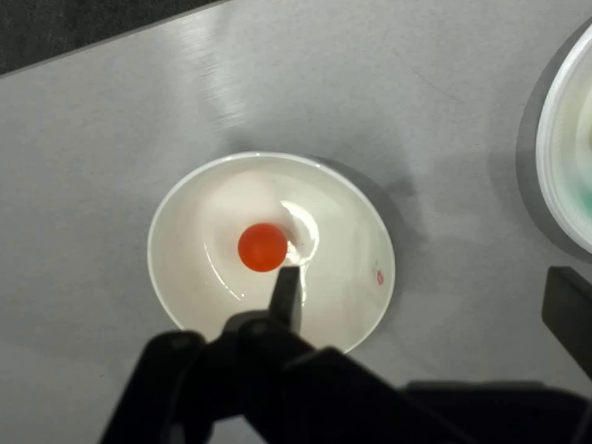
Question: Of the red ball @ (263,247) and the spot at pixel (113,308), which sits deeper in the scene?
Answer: Looks like the spot at pixel (113,308).

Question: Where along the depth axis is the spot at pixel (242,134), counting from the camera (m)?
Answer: About 0.365 meters from the camera.

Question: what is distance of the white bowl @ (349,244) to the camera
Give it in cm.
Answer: It's about 37.3 centimeters away.

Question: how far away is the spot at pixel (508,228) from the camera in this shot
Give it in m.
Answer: It's about 0.365 meters away.

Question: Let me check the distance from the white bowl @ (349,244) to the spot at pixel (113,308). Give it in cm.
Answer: It's about 24.1 centimeters.

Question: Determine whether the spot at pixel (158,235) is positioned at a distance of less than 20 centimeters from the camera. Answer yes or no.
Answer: no

